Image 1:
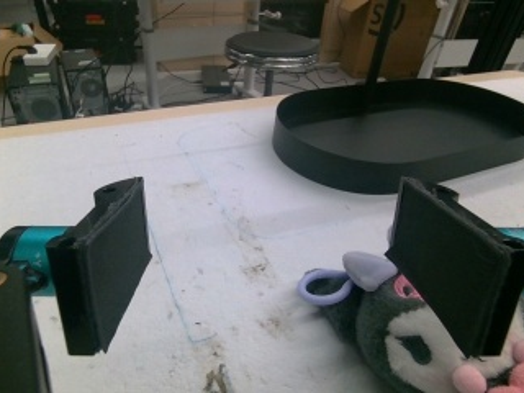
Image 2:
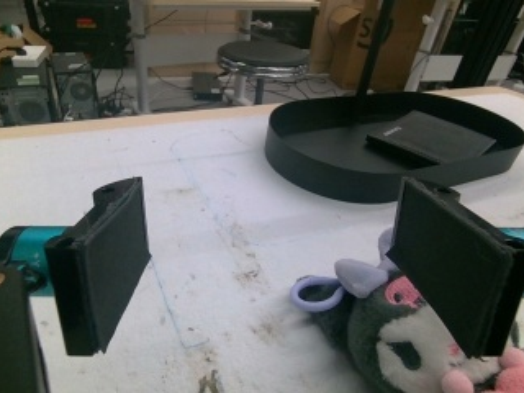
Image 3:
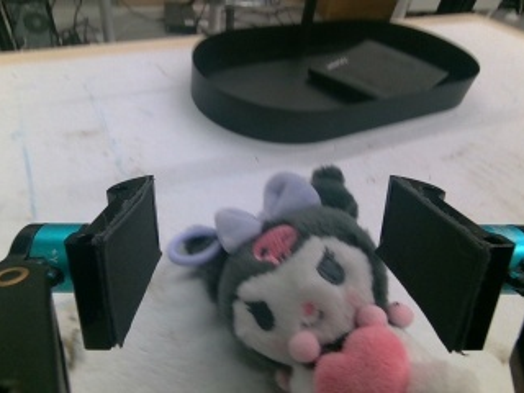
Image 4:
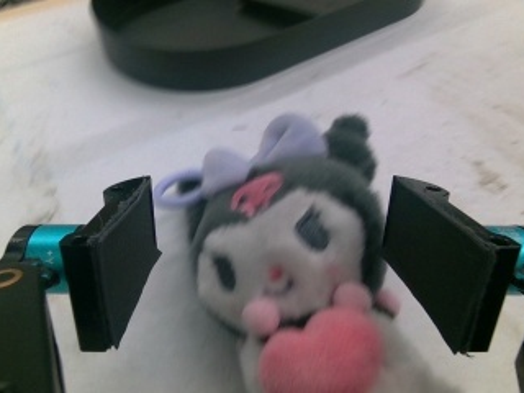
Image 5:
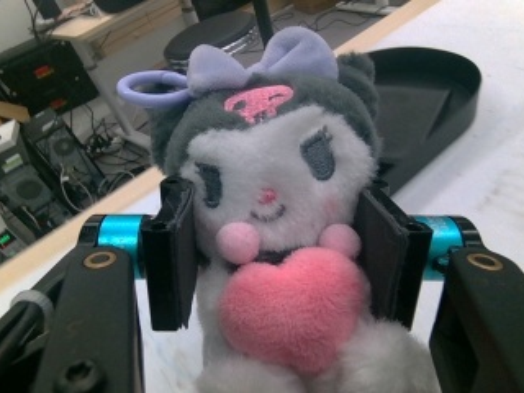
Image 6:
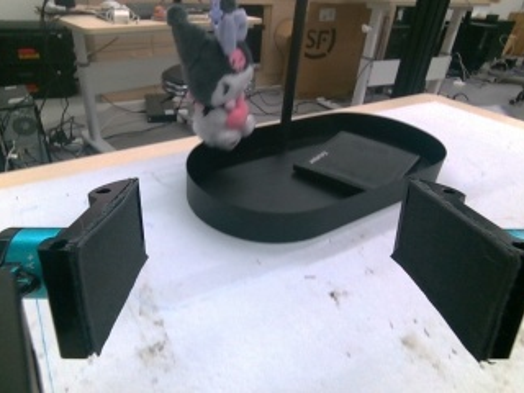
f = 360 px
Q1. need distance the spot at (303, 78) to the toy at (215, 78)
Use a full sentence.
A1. A string stretched from the spot at (303, 78) to the toy at (215, 78) would measure 254.1 cm.

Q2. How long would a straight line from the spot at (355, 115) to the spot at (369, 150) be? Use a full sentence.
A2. The estimated distance from the spot at (369, 150) to the spot at (355, 115) is 7.6 cm.

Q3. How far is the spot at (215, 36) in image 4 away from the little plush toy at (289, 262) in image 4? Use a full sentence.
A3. The spot at (215, 36) in image 4 and the little plush toy at (289, 262) in image 4 are 23.5 cm apart.

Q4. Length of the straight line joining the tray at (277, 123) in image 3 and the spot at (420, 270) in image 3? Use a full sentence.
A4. Measured point to point, the tray at (277, 123) in image 3 and the spot at (420, 270) in image 3 are 18.4 cm apart.

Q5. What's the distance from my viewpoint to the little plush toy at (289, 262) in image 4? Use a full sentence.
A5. The distance between the camera and the little plush toy at (289, 262) in image 4 comes out to 8.8 cm.

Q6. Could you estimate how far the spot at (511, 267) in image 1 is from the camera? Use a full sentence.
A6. In camera coordinates, the spot at (511, 267) in image 1 has a depth of 7.2 cm.

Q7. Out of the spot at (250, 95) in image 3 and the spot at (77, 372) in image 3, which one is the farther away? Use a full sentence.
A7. Of the spot at (250, 95) in image 3 and the spot at (77, 372) in image 3, the one farther from the camera is the spot at (250, 95) in image 3.

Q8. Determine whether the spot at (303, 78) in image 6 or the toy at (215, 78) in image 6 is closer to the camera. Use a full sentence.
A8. Out of the spot at (303, 78) in image 6 and the toy at (215, 78) in image 6, closest to the camera is the toy at (215, 78) in image 6.

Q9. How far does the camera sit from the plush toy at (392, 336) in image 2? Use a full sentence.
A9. The plush toy at (392, 336) in image 2 has a depth from the camera of 14.8 cm.

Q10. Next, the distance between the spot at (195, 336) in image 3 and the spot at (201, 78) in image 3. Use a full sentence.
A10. The real-world distance between the spot at (195, 336) in image 3 and the spot at (201, 78) in image 3 is approximately 18.9 cm.

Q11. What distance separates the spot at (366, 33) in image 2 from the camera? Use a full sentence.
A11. The distance between the camera and the spot at (366, 33) in image 2 comes out to 254.6 cm.

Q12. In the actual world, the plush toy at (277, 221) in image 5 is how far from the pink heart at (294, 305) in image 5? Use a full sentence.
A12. The Euclidean distance from the plush toy at (277, 221) in image 5 to the pink heart at (294, 305) in image 5 measures 2.5 cm.

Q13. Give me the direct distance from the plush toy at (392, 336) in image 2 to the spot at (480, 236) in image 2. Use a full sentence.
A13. The 3D distance between the plush toy at (392, 336) in image 2 and the spot at (480, 236) in image 2 comes to 8.6 cm.

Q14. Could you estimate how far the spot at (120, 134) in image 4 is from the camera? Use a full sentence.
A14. Relative to the camera, the spot at (120, 134) in image 4 sits at a depth of 20.2 cm.

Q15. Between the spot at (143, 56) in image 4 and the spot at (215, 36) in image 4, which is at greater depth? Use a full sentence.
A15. Given the spot at (143, 56) in image 4 and the spot at (215, 36) in image 4, the farther one from the lens is the spot at (215, 36) in image 4.

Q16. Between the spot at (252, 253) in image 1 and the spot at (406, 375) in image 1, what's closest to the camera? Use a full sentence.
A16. Between the spot at (252, 253) in image 1 and the spot at (406, 375) in image 1, the one more in the foreground is the spot at (406, 375) in image 1.

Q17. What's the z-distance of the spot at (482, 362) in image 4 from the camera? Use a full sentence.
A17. The distance between the lens and the spot at (482, 362) in image 4 is 13.5 cm.

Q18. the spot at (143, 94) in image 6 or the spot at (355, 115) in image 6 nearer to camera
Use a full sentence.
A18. Between the spot at (143, 94) in image 6 and the spot at (355, 115) in image 6, the one more in the foreground is the spot at (355, 115) in image 6.

